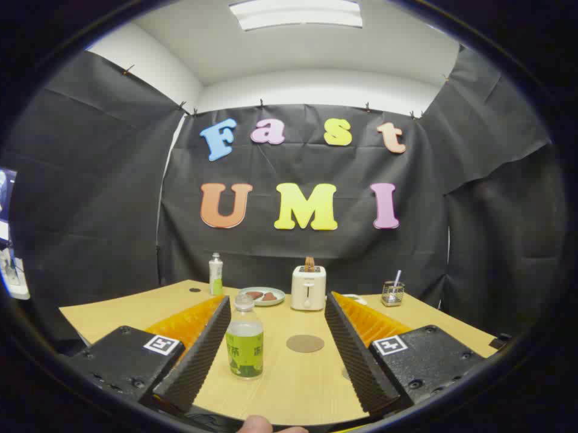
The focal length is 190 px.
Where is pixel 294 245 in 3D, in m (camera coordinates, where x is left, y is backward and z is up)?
(-0.026, -0.962, -0.167)

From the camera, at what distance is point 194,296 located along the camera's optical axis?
64.1cm

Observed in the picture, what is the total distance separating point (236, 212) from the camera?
1.011 meters

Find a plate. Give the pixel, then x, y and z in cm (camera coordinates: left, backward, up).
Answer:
(262, 296), at (10.7, -74.1, -38.1)

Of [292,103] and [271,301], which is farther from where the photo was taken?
[292,103]

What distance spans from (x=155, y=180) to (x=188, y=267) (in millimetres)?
609

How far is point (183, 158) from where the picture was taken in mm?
1054

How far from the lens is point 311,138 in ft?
3.549

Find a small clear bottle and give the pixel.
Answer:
[244,339]

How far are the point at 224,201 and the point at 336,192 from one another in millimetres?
613

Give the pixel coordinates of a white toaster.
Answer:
[308,288]

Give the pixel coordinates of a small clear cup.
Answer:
[392, 293]

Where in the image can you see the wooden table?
(125, 310)

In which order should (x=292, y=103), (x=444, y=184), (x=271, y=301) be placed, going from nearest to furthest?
1. (x=271, y=301)
2. (x=444, y=184)
3. (x=292, y=103)

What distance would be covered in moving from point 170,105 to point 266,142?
2.544ft

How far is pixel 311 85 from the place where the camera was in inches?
50.52

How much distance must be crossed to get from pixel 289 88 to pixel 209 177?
1.118 m

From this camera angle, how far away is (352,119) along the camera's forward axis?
1.115 m

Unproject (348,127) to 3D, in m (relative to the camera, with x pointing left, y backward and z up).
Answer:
(-0.388, -1.086, 0.662)

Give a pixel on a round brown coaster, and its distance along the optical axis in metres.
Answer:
(305,343), 0.366 metres

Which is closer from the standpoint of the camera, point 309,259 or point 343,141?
point 309,259

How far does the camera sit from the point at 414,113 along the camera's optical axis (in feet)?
3.772

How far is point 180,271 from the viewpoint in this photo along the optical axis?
0.933 metres
